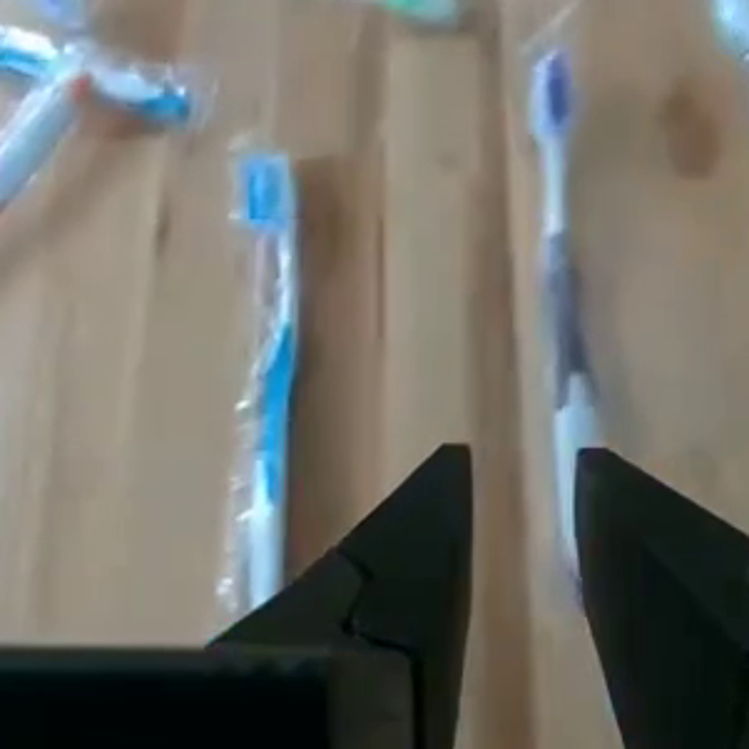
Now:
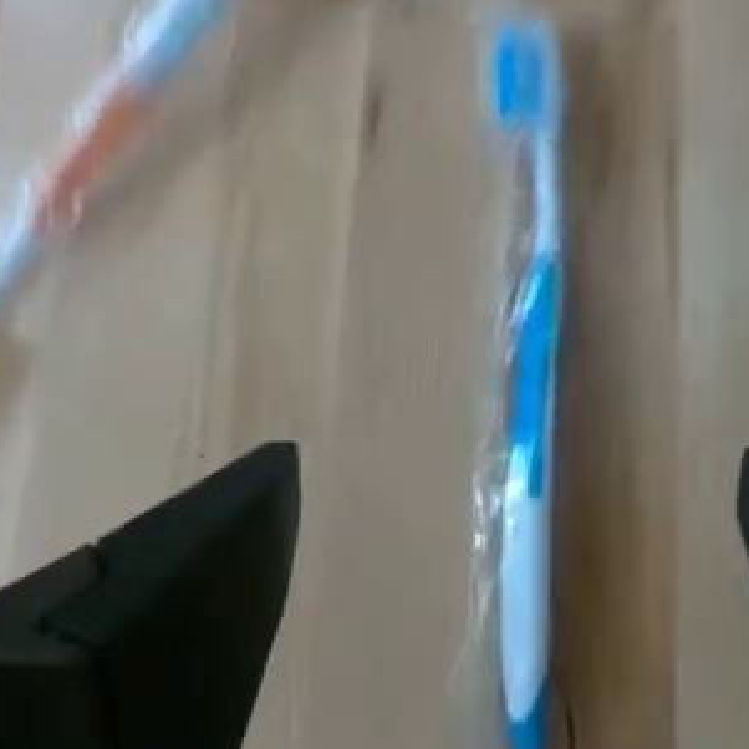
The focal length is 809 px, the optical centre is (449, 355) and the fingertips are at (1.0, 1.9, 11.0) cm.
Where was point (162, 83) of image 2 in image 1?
out of view
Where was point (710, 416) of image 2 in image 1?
[406, 422]
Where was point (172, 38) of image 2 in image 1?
[6, 174]
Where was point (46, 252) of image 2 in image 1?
out of view
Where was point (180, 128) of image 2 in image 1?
[10, 244]
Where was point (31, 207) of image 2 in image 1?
out of view
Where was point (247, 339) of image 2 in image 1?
[61, 405]
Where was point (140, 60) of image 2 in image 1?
out of view
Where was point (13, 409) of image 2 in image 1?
out of view
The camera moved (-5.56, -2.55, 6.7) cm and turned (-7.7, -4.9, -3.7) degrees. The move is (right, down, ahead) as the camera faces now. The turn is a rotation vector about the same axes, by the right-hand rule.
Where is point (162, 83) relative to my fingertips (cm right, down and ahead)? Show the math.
In image 1: out of view, so can't triangulate
Depth: about 24.7 cm
Right of the camera = (x - centre x) * depth / focal length = (162 - 449) * 24.7 / 809 = -8.8 cm
Down from the camera = (y - centre y) * depth / focal length = (83 - 355) * 24.7 / 809 = -8.3 cm
From the fingertips = (right, down, depth) - fingertips = (-8.8, -8.3, 24.7) - (1.0, 1.9, 11.0) = (-9.8, -10.2, 13.7) cm
Would the fingertips close on that exact spot? no
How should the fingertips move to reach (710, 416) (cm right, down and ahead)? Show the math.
In image 1: (406, 422)
Lens distortion: small
Corrected for the turn = (406, 422) rotated by (7.7, 4.9, 3.7) degrees = (475, 312)
Disparity in x = 475 - 710 = -235 px
Pixels from centre = 475 - 449 = 26 px
Depth = (focal length * move right - pixels from centre * move ahead) / disparity = (809 * (-5.56) - 26 * 6.7) / (-235) = (-4498.04 - 174.2) / (-235) = -4672.24 / (-235) = 19.9 cm
Right of the camera = (x - centre x) * depth / focal length = (710 - 449) * 19.9 / 809 = 6.4 cm
Down from the camera = (y - centre y) * depth / focal length = (416 - 355) * 19.9 / 809 = 1.5 cm
From the fingertips = (right, down, depth) - fingertips = (6.4, 1.5, 19.9) - (1.0, 1.9, 11.0) = (5.4, -0.4, 8.9) cm
Would the fingertips close on that exact spot? no
